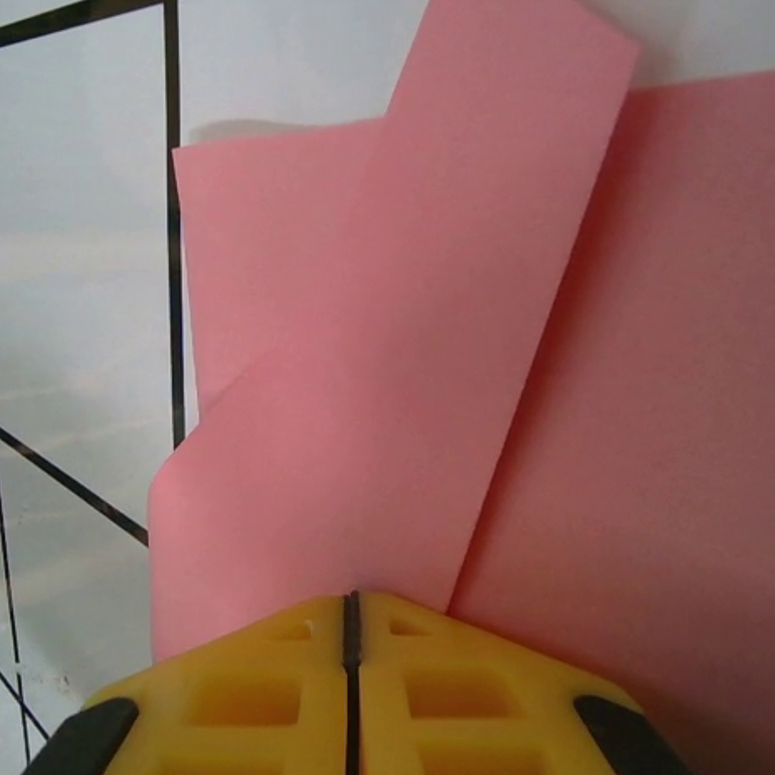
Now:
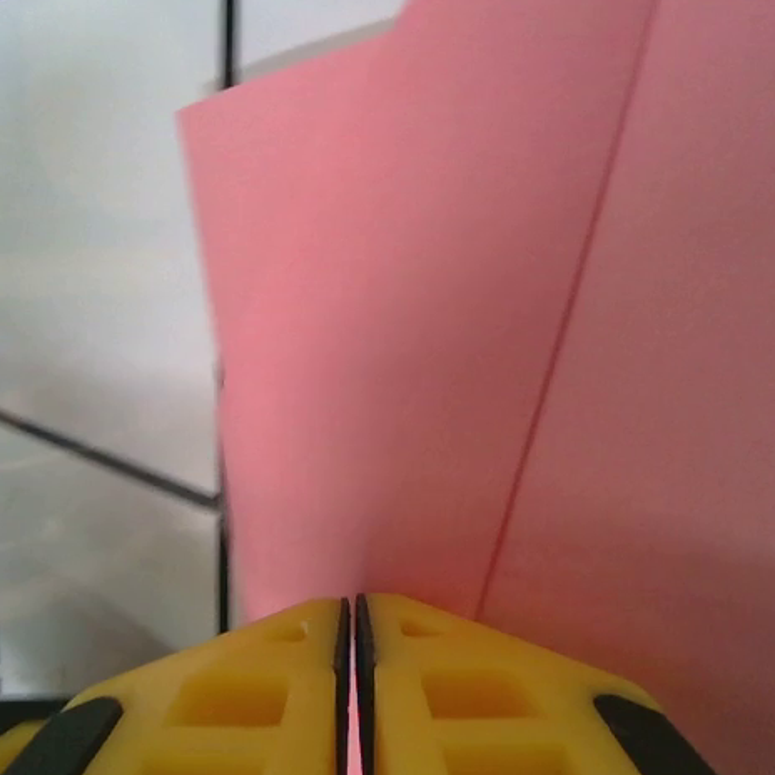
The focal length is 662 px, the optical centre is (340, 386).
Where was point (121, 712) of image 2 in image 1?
on the gripper
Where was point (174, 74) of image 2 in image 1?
[123, 129]
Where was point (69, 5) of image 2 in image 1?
[39, 55]
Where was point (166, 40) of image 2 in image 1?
[115, 96]
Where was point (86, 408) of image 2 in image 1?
[71, 439]
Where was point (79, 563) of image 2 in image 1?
[73, 581]
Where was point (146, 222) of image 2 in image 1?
[108, 271]
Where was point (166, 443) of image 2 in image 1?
[133, 482]
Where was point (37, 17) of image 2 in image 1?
[16, 64]
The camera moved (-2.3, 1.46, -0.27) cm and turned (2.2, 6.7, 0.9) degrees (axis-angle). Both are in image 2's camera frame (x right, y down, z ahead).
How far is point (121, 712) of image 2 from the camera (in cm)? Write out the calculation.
Same point in image 1: it moves with the camera, so can't triangulate
Estimated depth ~ 6.2 cm
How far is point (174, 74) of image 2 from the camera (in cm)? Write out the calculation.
Same point in image 1: (123, 129)
Lens distortion: small
Corrected for the turn = (123, 129) rotated by (-2.2, -6.7, -0.9) degrees = (33, 151)
Shift in x = 33 - 174 = -141 px
Pixels from centre = 33 - 340 = -307 px
Depth = (focal length * move right - pixels from centre * move ahead) / shift = (662 * (-2.3) - (-307) * (-0.27)) / (-141) = (-1522.6 - 82.89) / (-141) = -1605.49 / (-141) = 11.4 cm
